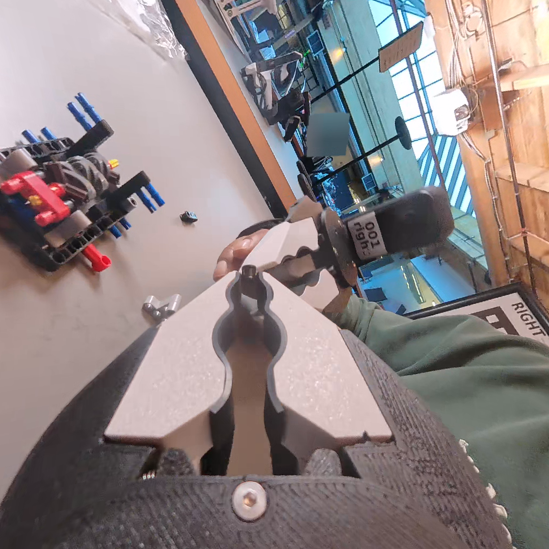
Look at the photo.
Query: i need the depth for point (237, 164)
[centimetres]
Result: About 59.7 cm.
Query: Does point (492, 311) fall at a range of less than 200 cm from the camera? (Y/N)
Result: Y.
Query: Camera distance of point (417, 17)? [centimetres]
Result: About 508.9 cm.
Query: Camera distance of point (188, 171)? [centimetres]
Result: About 36.2 cm.
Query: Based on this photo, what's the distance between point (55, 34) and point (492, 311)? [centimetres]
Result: About 92.4 cm.
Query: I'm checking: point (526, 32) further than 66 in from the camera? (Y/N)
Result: Y.
